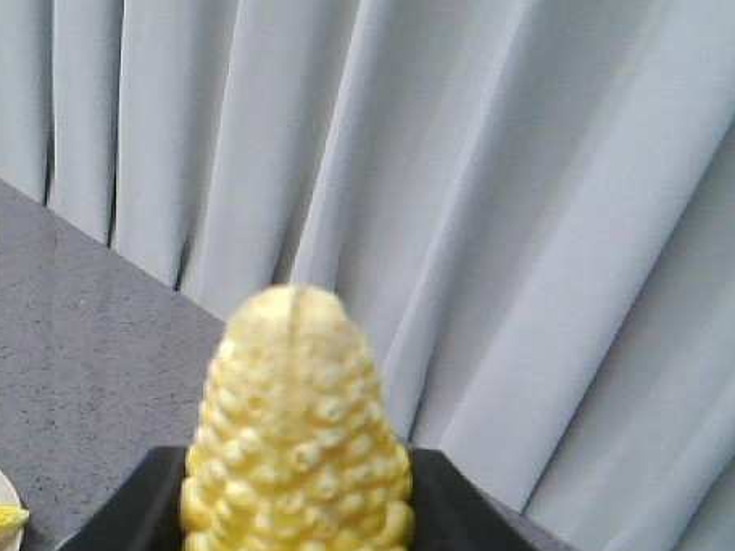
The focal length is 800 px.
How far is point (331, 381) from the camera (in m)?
0.101
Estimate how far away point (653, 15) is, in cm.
55.2
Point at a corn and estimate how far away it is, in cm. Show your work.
Location: (297, 519)
Opposite edges: (181, 503), (406, 503)
Size in the image = 406 - 181 = 225 px
Actual size ~ 3.0 cm
Distance from the camera = focal length * actual size / size in the image = 800 * 3.0 / 225 = 10.7 cm
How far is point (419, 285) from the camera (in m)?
0.722
